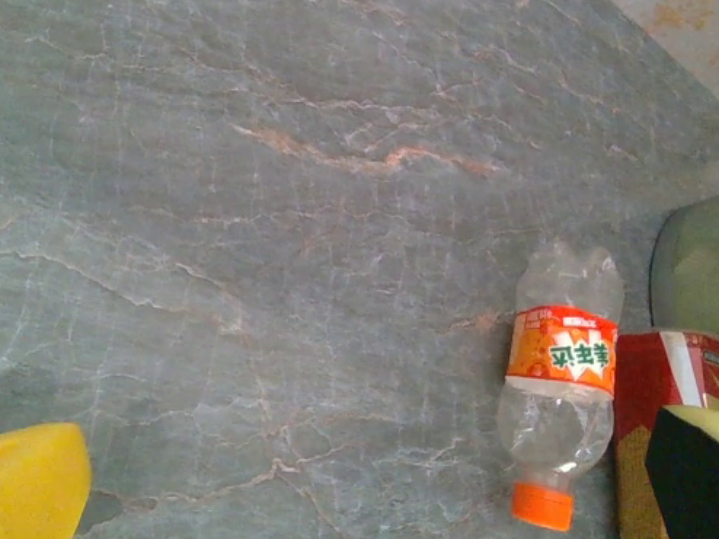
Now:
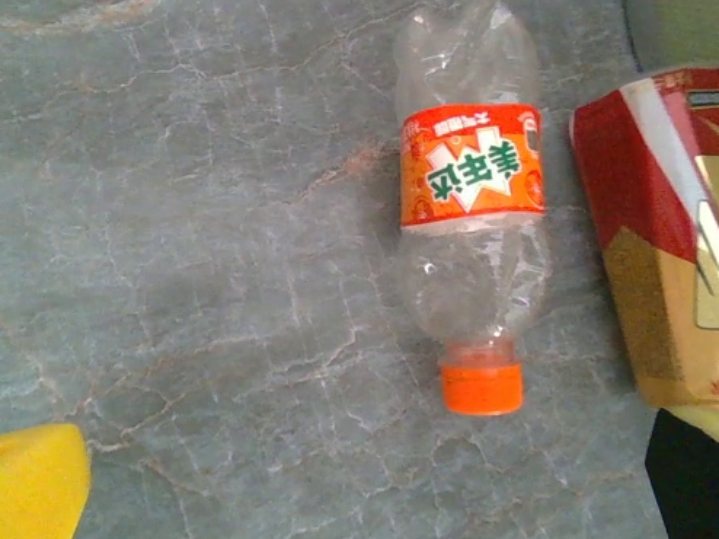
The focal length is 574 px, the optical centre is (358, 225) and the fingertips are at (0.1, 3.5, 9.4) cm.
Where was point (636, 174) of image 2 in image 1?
[660, 392]
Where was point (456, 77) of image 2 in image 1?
[581, 292]
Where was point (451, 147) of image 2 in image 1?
[572, 335]
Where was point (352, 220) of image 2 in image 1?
[470, 359]
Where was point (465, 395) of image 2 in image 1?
[531, 507]
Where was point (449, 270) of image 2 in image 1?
[549, 415]
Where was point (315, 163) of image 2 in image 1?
[458, 312]
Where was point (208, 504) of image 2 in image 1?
out of view
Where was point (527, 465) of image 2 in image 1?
out of view
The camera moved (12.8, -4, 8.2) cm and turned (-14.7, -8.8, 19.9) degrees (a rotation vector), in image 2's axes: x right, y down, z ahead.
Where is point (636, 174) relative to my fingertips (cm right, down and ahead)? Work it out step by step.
Match in image 1: (660, 392)
Lens distortion: small
Without the rotation = (660, 392) rotated by (14.7, 8.8, -19.9) degrees = (793, 115)
Parallax in x = 793 - 636 = 157 px
Pixels from centre = 793 - 358 = 435 px
Depth = (focal length × move right - pixels from centre × move ahead) / parallax = (574 × 12.8 - 435 × 8.2) / 157 = (7347.2 - 3567) / 157 = 3780.2 / 157 = 24.1 cm
Right of the camera = (x - centre x) × depth / focal length = (636 - 358) × 24.1 / 574 = 11.7 cm
Down from the camera = (y - centre y) × depth / focal length = (174 - 225) × 24.1 / 574 = -2.1 cm
From the fingertips = (right, down, depth) - fingertips = (11.7, -2.1, 24.1) - (0.1, 3.5, 9.4) = (11.6, -5.6, 14.7) cm
Between the fingers? no
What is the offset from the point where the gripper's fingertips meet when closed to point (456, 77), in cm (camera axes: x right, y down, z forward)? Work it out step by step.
Match in image 1: (581, 292)
Lens distortion: small
Without the rotation = (581, 292) rotated by (14.7, 8.8, -19.9) degrees = (679, 41)
Parallax in x = 679 - 456 = 223 px
Pixels from centre = 679 - 358 = 321 px
Depth = (focal length × move right - pixels from centre × move ahead) / parallax = (574 × 12.8 - 321 × 8.2) / 223 = (7347.2 - 2632.2) / 223 = 4715 / 223 = 21.1 cm
Right of the camera = (x - centre x) × depth / focal length = (456 - 358) × 21.1 / 574 = 3.6 cm
Down from the camera = (y - centre y) × depth / focal length = (77 - 225) × 21.1 / 574 = -5.4 cm
From the fingertips = (right, down, depth) - fingertips = (3.6, -5.4, 21.1) - (0.1, 3.5, 9.4) = (3.5, -8.9, 11.7) cm
Between the fingers? no
